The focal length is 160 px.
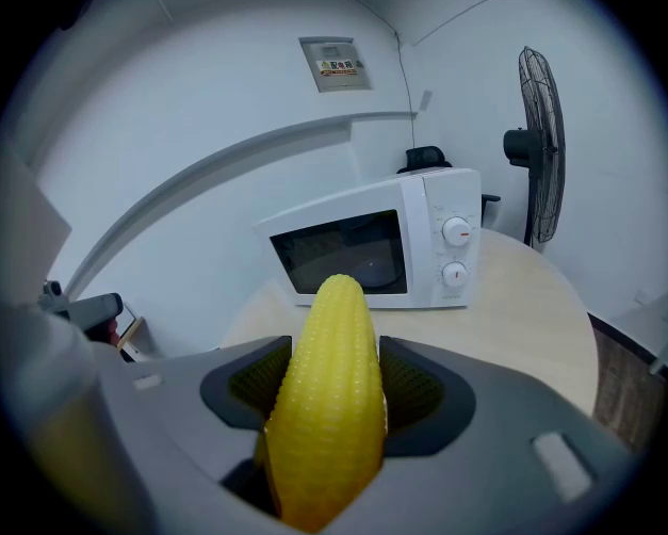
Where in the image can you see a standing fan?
[539,143]

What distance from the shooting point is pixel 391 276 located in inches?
11.45

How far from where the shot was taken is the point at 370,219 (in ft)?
0.79

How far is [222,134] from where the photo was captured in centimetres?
67.7

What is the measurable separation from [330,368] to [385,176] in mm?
1419

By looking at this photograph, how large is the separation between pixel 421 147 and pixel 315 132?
0.88 m

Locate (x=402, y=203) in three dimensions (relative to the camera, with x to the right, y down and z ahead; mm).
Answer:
(98, -92, 209)

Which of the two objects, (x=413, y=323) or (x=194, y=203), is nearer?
(x=413, y=323)

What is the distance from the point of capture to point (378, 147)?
41.67 inches

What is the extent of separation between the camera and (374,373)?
74mm

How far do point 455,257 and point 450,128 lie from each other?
1455mm

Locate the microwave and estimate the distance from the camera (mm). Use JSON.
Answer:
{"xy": [374, 249], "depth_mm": 273}

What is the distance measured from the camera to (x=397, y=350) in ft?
0.23

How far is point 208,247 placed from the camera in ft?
3.39

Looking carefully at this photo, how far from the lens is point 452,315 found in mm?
270

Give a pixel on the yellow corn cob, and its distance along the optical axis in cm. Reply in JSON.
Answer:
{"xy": [328, 388], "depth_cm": 6.2}

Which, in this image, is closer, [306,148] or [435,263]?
[435,263]

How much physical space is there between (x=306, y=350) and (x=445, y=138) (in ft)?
5.49

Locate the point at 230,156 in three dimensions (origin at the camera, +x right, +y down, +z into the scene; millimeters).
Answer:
(-725, -765, 861)

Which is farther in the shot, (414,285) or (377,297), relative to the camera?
(377,297)
